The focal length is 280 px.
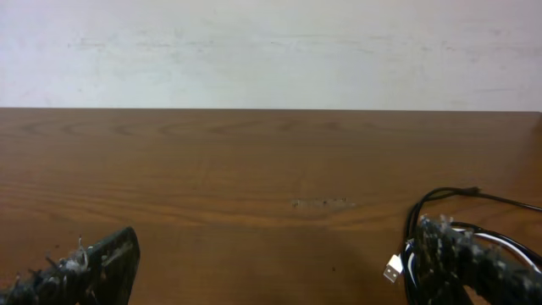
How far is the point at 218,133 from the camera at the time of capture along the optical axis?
517mm

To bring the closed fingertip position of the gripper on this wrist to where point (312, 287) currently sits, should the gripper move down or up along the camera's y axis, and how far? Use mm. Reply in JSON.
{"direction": "down", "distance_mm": 93}

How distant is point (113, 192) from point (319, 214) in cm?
27.6

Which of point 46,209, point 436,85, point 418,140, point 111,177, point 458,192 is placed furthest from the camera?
point 436,85

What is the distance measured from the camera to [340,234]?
0.31m

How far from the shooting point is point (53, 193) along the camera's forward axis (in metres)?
0.37

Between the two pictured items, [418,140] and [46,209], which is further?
[418,140]

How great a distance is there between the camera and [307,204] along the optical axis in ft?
1.15

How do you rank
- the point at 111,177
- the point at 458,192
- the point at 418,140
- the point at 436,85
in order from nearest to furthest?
the point at 458,192, the point at 111,177, the point at 418,140, the point at 436,85

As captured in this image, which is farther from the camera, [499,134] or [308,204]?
[499,134]

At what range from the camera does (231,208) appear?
0.35 m

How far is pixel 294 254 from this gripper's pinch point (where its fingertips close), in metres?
0.21

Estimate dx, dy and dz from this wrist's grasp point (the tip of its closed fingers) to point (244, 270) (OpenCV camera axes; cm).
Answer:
(-2.4, 8.4, 17.7)

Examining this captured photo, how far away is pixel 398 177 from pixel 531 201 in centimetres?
16.1

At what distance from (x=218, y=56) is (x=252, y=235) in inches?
15.34

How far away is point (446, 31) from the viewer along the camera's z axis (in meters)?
0.52

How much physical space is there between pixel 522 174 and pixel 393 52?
0.984 feet

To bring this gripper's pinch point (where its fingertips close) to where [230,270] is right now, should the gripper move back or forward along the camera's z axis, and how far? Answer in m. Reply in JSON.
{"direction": "forward", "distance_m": 0.177}

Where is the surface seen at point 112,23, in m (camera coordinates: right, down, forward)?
(-0.310, -0.254, 0.540)

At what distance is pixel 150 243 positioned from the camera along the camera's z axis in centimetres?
30.0

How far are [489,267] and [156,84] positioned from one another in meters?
0.63

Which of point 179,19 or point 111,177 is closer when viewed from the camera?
point 111,177

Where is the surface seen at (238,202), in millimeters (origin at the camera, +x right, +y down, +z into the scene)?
(-39, 67, 355)

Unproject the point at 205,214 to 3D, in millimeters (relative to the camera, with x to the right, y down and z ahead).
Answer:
(-77, 78, 337)

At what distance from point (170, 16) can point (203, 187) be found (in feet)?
1.17

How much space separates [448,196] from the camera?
1.189 feet

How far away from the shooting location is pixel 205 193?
1.213 feet
